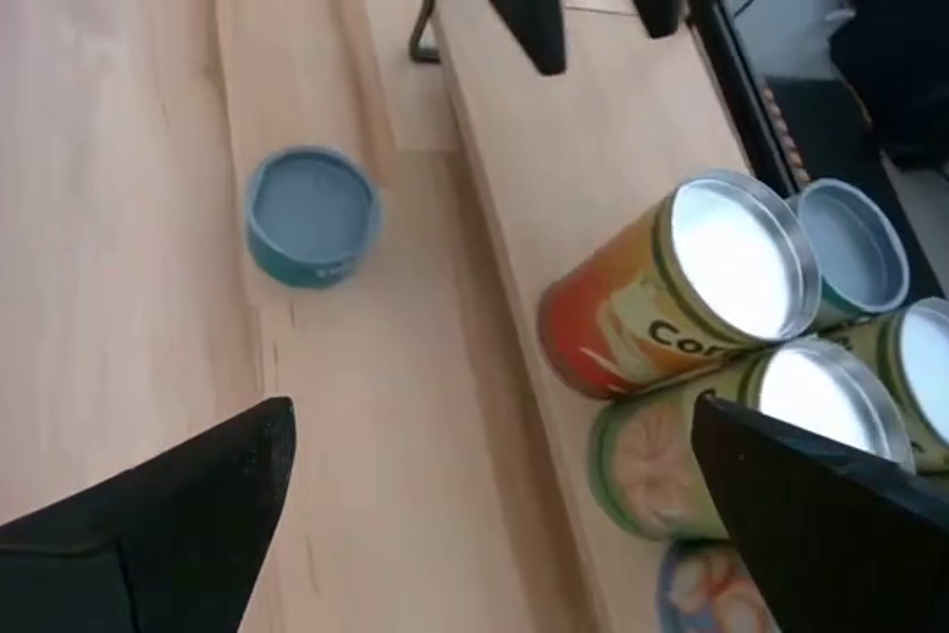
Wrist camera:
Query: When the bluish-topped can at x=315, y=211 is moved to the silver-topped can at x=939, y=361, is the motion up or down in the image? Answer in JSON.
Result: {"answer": "down"}
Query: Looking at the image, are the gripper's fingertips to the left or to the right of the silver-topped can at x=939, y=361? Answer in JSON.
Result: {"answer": "left"}
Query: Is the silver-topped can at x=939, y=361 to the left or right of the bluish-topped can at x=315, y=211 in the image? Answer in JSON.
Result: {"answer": "right"}
